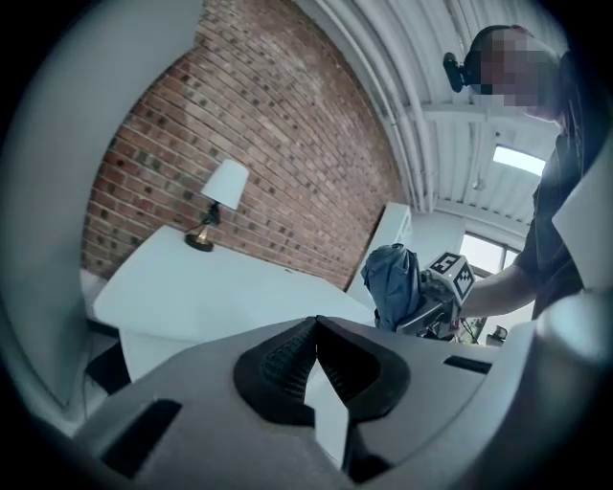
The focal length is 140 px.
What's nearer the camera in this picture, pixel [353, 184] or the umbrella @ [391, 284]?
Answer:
umbrella @ [391, 284]
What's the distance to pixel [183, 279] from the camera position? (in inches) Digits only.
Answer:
11.6
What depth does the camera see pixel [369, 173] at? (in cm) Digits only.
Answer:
133.8
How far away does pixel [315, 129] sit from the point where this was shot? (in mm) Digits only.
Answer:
820
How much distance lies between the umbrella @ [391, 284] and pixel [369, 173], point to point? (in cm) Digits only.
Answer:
146.6
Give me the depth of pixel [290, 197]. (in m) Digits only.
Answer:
0.887
